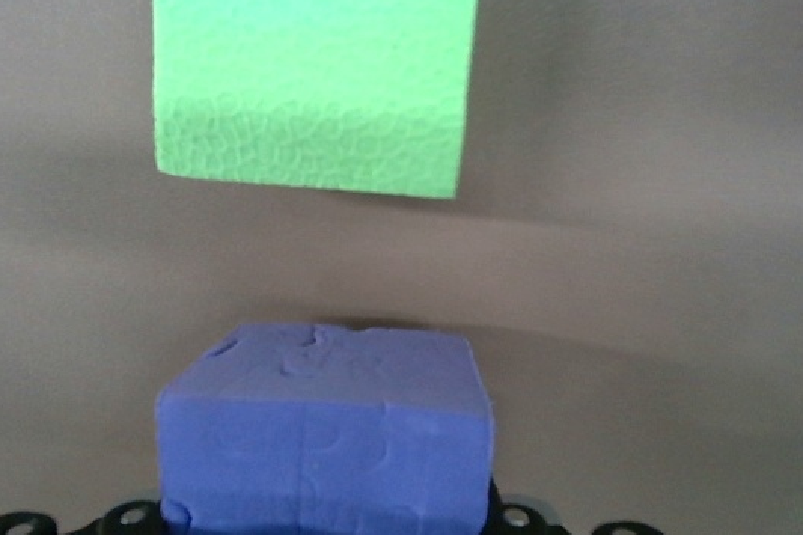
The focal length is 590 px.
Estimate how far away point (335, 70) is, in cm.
10.5
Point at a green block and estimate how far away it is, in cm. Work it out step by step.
Position in the image: (317, 42)
Opposite edges: (154, 44), (472, 44)
Apparent size = 472 - 154 = 318 px
True size ≈ 5.8 cm
Depth = focal length · true size / apparent size = 590 · 5.8 / 318 = 10.8 cm
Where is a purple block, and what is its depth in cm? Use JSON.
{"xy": [323, 457], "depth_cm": 10.2}
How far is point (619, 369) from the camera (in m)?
0.179
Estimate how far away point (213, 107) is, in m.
0.110
